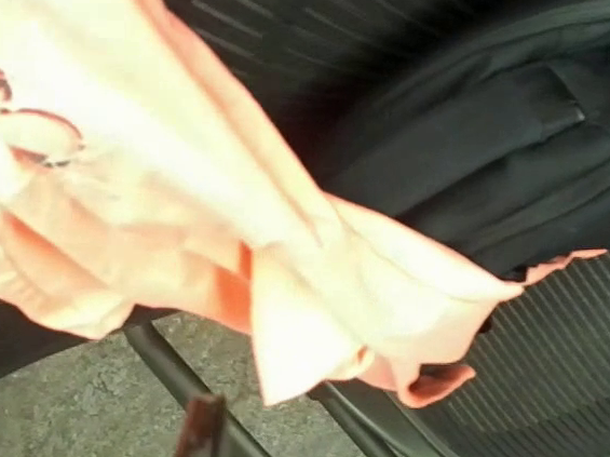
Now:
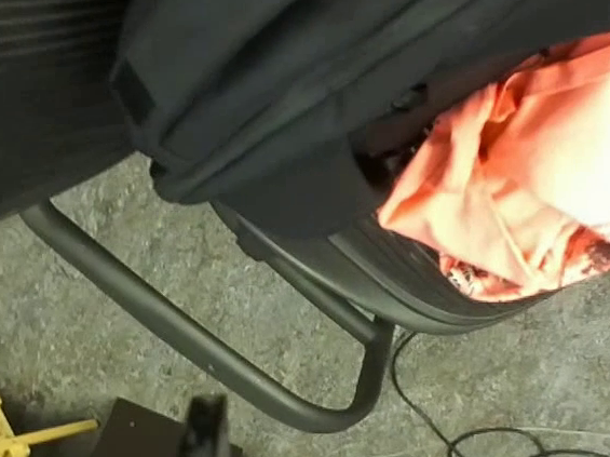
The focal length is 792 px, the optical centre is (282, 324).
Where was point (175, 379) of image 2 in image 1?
out of view
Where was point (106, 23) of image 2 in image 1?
hidden
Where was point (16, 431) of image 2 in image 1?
out of view
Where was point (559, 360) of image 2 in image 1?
out of view
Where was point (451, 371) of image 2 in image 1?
out of view
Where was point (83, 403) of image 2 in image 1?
out of view
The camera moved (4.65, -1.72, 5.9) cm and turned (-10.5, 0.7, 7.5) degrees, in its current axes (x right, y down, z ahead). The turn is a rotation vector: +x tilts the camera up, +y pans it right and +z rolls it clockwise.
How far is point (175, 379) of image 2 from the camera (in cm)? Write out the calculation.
Match in image 1: out of view, so can't triangulate
Estimated depth ≈ 160.9 cm
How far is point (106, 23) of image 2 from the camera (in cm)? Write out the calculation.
Match in image 1: hidden, so can't triangulate
Estimated depth ≈ 40.0 cm
